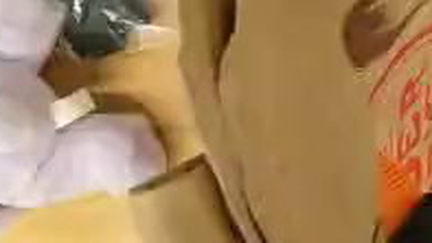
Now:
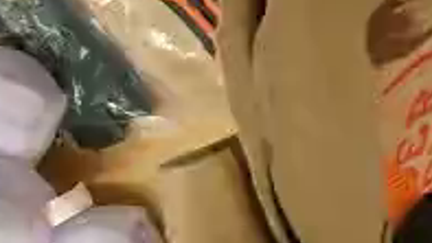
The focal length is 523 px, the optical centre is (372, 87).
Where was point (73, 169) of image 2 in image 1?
[74, 76]
